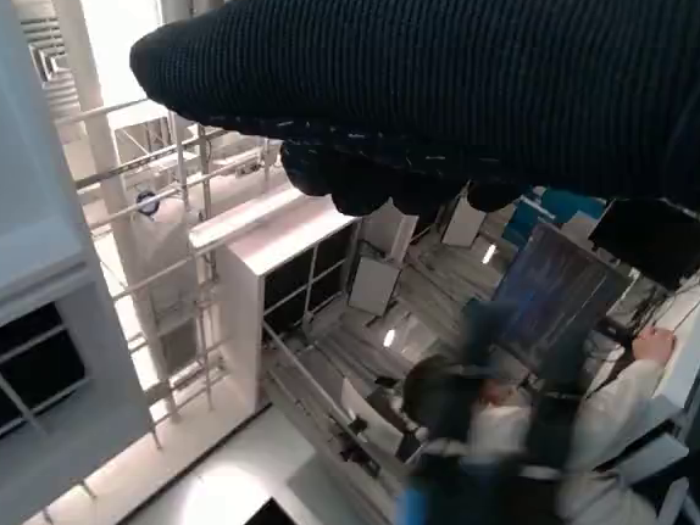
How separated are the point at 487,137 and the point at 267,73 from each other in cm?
3.3

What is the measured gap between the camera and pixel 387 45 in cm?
6.1

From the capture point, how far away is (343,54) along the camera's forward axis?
0.210ft

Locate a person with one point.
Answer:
(609, 423)

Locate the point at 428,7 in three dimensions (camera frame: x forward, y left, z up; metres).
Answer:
(0.059, -0.009, 0.031)

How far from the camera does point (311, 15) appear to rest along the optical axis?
66 millimetres

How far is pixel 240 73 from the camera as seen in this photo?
7.3cm

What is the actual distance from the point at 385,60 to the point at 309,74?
0.47 inches

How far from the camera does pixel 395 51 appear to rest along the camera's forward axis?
61 millimetres

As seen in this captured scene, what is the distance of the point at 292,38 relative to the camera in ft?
0.221

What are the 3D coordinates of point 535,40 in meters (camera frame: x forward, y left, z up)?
(0.054, -0.021, 0.025)

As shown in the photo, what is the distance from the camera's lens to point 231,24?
73 millimetres

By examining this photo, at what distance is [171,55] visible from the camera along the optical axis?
0.078 meters
